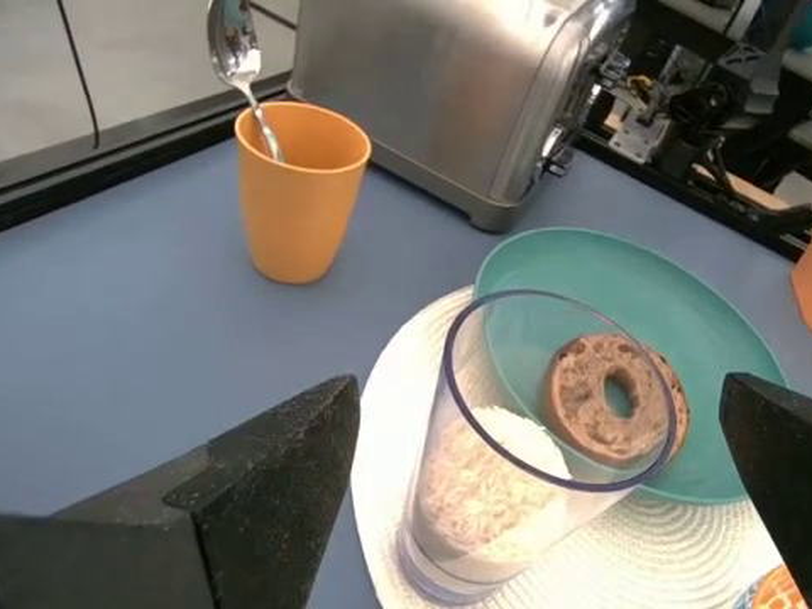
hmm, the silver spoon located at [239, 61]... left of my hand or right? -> left
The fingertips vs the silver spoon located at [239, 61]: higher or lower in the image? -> lower
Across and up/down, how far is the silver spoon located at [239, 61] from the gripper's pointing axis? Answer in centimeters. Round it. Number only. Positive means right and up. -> [-16, 8]
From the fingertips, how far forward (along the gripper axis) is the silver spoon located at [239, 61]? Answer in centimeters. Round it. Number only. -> 25
